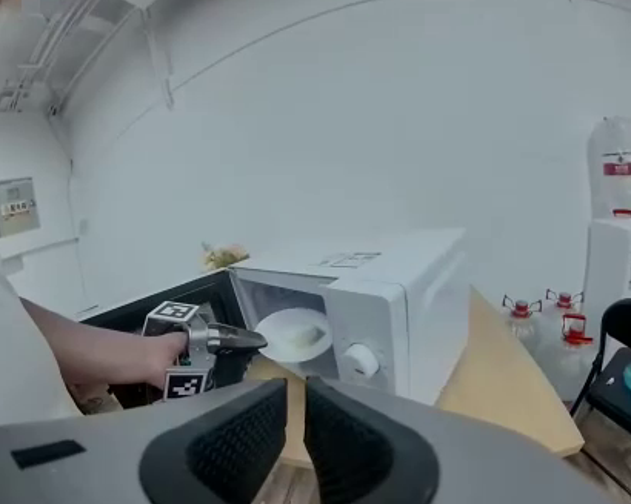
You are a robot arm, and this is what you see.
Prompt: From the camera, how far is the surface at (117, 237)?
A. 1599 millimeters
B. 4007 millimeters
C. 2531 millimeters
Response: A. 1599 millimeters

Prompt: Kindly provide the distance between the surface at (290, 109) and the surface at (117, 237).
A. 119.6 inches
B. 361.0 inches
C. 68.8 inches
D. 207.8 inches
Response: C. 68.8 inches

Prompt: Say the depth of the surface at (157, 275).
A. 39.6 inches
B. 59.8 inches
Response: B. 59.8 inches

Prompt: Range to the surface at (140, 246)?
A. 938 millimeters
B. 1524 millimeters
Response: B. 1524 millimeters

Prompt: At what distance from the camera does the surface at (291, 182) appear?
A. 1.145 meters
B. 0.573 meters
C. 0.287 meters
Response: A. 1.145 meters

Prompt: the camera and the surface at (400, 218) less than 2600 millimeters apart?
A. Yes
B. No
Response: A. Yes

